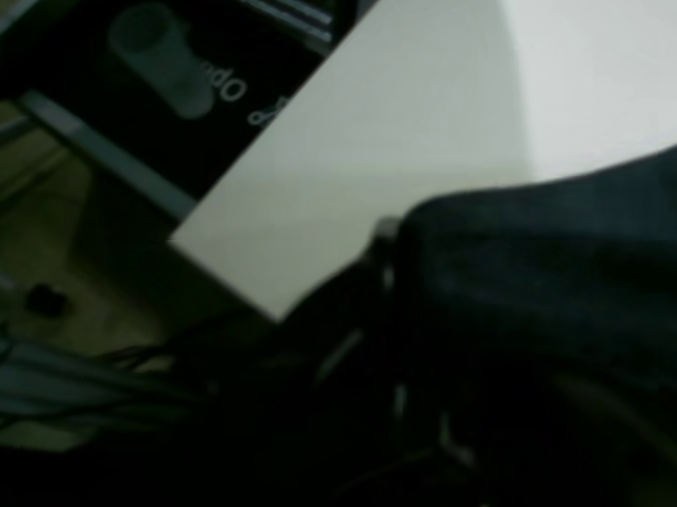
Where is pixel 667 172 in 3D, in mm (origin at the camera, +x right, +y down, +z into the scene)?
(104, -26, 161)

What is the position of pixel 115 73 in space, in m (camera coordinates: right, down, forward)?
(-0.338, -0.276, 0.907)

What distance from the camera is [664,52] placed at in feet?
0.643

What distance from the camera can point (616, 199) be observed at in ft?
0.516

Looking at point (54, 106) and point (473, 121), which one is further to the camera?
point (54, 106)

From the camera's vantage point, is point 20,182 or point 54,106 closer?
point 54,106

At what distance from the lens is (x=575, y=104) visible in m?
0.196

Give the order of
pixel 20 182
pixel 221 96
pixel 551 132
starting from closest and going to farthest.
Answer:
1. pixel 551 132
2. pixel 221 96
3. pixel 20 182

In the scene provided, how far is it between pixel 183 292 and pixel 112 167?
0.346m

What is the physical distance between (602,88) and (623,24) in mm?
33

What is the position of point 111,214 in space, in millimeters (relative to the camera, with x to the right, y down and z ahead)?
(-481, -81, 1252)

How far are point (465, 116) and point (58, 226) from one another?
1248 mm

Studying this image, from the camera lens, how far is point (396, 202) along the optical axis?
198mm

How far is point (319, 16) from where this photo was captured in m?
0.813

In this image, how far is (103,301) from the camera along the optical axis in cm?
116.0

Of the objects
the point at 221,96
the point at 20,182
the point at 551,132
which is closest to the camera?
the point at 551,132

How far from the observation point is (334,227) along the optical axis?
0.655 ft

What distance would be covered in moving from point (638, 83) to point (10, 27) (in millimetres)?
1065

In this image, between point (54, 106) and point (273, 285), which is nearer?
point (273, 285)

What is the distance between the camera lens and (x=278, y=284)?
0.195 meters

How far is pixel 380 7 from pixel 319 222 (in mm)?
108

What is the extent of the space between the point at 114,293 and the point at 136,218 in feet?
0.563

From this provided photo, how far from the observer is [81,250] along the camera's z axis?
1231mm
